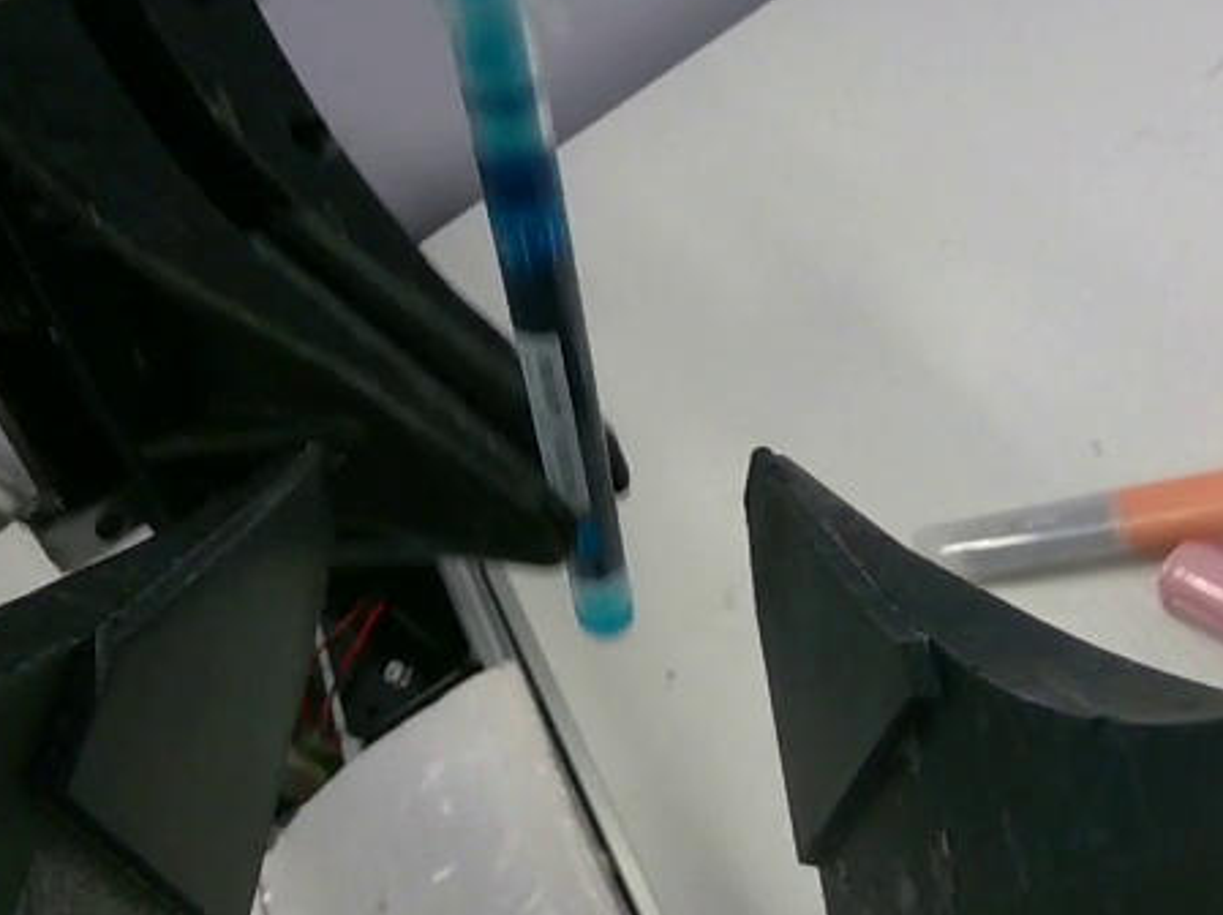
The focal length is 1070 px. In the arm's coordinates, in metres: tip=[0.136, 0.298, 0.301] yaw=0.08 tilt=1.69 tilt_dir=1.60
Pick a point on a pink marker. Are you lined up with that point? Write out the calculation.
Pink marker: pixel (1221, 592)
Where the gripper would land if it went straight down: (583, 537)
Gap right in the image ≈ 0.111 m
Gap up in the image ≈ 0.110 m (measured parallel to the ground, though from here the point appears below the landing spot)
Image right, in the arm's axes = (cos(yaw), sin(yaw)) = (cos(0.08), sin(0.08)) = (0.997, 0.080)
Image up, in the arm's axes = (-sin(yaw), cos(yaw)) = (-0.080, 0.997)
Move = gap right × image right + gap up × image up = 0.111 × (0.997, 0.080) + 0.110 × (-0.080, 0.997) = (0.102, 0.119) m
Goal = tip + move = (0.136, 0.298) + (0.102, 0.119) = (0.238, 0.417) m
Length of the move = √(0.102² + 0.119²) = 0.157 m
Lined up (within 0.02 m)? 0.157 ≥ 0.02, so no
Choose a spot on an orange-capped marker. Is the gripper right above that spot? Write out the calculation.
Orange-capped marker: pixel (1142, 518)
Where the gripper would land if it went straight down: (583, 537)
Gap right in the image ≈ 0.099 m
Gap up in the image ≈ 0.143 m
Image right, in the arm's axes = (cos(yaw), sin(yaw)) = (cos(0.08), sin(0.08)) = (0.997, 0.080)
Image up, in the arm's axes = (-sin(yaw), cos(yaw)) = (-0.080, 0.997)
Move = gap right × image right + gap up × image up = 0.099 × (0.997, 0.080) + 0.143 × (-0.080, 0.997) = (0.087, 0.150) m
Goal = tip + move = (0.136, 0.298) + (0.087, 0.150) = (0.223, 0.448) m
Length of the move = √(0.087² + 0.150²) = 0.173 m
Lined up (within 0.02 m)? 0.173 ≥ 0.02, so no
